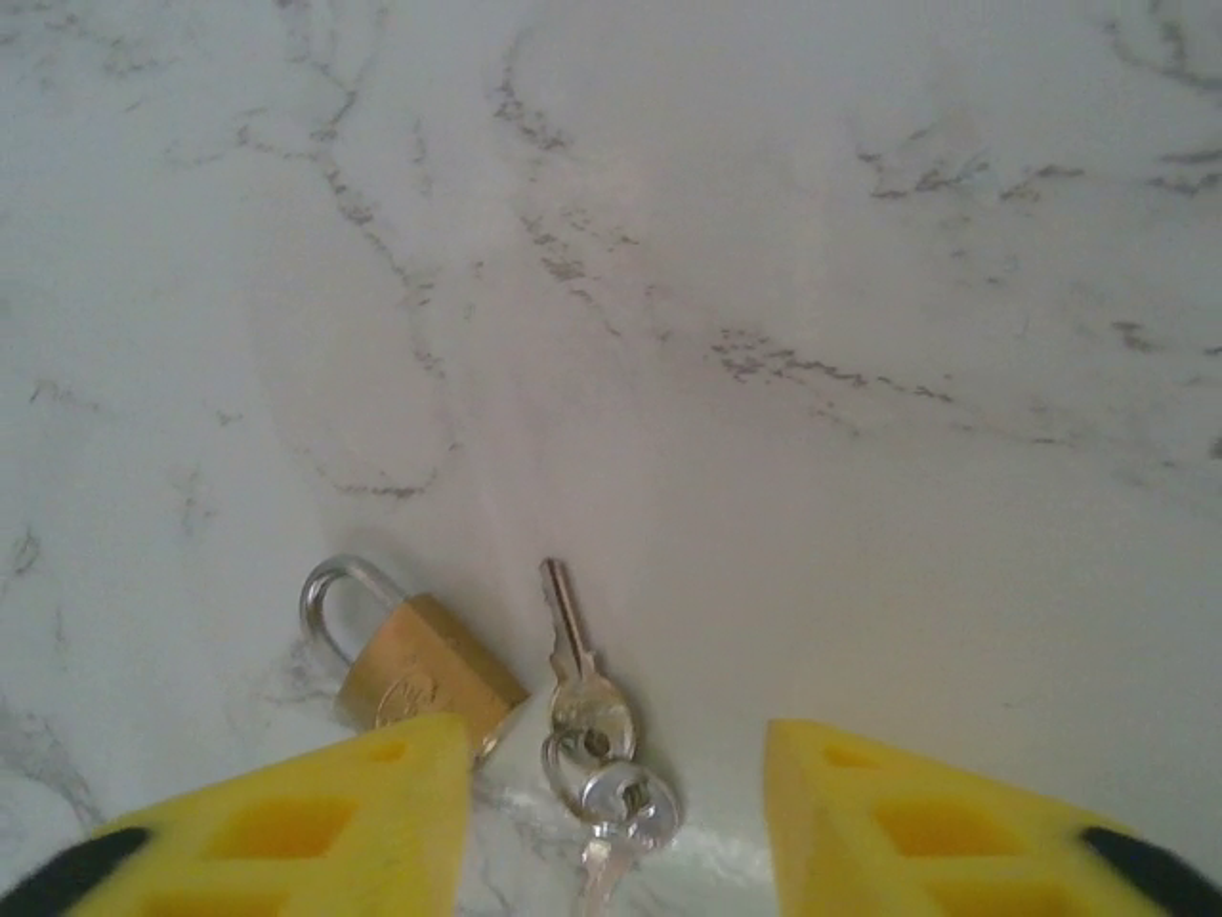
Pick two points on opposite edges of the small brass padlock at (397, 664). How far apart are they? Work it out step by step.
Real size ~ 2.3 cm
Opposite edges: (347, 715), (449, 613)
Apparent size = sqrt((449 - 347)**2 + (715 - 613)**2) = 144 px
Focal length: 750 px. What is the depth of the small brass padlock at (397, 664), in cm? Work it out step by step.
Depth = focal length * real size / apparent size = 750 * 2.3 / 144 = 12.0 cm
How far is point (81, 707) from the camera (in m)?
0.164
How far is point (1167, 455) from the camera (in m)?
0.083
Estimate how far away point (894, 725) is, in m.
0.096
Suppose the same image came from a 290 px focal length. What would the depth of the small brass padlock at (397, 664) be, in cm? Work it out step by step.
Depth = focal length * real size / apparent size = 290 * 2.3 / 144 = 4.6 cm
